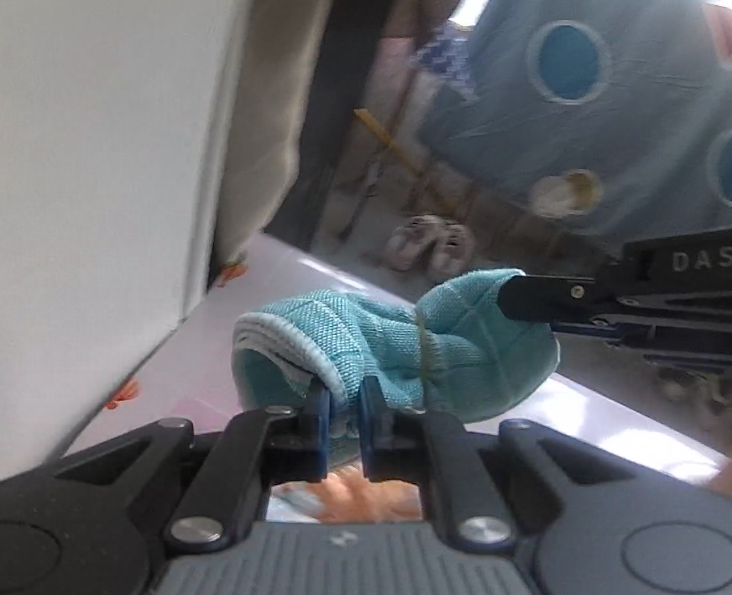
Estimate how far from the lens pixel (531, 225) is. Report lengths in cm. It's about 145.3 cm away.
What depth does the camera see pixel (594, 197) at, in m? Its depth is about 1.248 m.
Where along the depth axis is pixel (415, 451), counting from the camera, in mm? Maybe 95 mm.
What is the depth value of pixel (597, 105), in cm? Roughly 111.2 cm.
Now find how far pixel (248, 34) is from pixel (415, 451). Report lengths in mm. I get 323 mm.
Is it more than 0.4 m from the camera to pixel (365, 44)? yes
